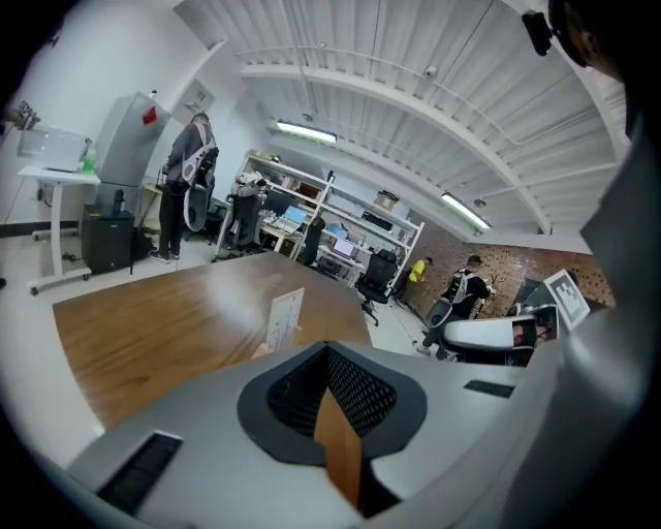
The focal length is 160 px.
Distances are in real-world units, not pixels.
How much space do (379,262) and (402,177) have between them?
76.54 inches

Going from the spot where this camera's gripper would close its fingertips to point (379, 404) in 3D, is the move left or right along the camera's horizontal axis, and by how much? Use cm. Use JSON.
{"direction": "right", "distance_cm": 2.1}

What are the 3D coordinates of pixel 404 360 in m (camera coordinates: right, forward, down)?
(0.045, 0.077, 0.057)

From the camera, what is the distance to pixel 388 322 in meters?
2.780

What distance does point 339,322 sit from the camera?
0.509 metres

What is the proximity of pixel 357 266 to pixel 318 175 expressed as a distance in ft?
10.331

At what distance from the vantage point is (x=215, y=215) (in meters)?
2.423

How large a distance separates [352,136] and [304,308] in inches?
132.29

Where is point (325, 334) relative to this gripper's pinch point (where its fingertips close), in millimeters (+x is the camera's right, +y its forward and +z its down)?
(-12, 307, 150)

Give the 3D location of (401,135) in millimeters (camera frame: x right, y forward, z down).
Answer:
(1186, 1972, -2024)

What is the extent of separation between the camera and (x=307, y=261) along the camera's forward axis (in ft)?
6.517

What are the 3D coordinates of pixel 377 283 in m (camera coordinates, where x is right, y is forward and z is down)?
(0.888, 2.683, 0.386)

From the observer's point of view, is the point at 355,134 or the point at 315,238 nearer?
the point at 315,238

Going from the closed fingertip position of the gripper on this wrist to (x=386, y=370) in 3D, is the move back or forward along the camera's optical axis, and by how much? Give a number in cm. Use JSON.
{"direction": "back", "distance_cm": 3.8}

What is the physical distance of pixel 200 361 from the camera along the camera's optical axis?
0.183 metres

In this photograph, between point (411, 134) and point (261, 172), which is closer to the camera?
point (411, 134)

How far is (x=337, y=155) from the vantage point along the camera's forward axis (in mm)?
3206

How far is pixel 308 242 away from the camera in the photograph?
6.238 feet

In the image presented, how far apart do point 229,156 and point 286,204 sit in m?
1.561

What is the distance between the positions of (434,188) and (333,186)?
86.14 inches

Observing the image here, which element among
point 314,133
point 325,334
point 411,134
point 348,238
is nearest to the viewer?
point 325,334

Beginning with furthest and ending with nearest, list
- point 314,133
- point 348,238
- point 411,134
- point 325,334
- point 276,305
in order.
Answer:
point 348,238, point 314,133, point 411,134, point 325,334, point 276,305

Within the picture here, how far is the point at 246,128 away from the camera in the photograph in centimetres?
234.6

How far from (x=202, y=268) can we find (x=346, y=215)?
8.867ft

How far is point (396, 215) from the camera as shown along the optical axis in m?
2.785

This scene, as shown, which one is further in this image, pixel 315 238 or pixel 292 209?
pixel 292 209

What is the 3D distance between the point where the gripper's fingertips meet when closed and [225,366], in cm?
22.8
